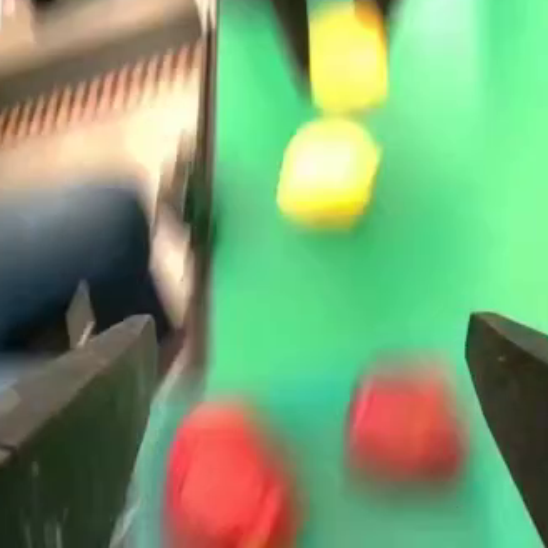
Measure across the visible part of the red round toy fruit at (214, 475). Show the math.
Physical size ≈ 6.3 cm
Endpoints: (167, 475), (287, 475)
Size in the image = 287 − 167 = 120 px
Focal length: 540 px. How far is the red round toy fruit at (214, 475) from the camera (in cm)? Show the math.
Depth = focal length × physical size / size in the image = 540 × 6.3 / 120 = 28.4 cm
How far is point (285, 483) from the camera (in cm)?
28.2
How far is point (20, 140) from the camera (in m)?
2.09
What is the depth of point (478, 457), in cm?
30.3
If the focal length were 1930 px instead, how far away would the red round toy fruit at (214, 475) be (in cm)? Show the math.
Depth = focal length × physical size / size in the image = 1930 × 6.3 / 120 = 101.3 cm
